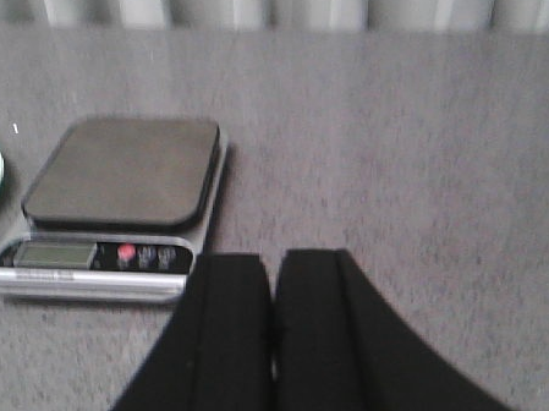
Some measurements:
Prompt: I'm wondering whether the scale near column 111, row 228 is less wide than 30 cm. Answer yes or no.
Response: yes

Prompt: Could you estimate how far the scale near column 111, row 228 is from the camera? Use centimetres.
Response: Depth: 44.5 cm.

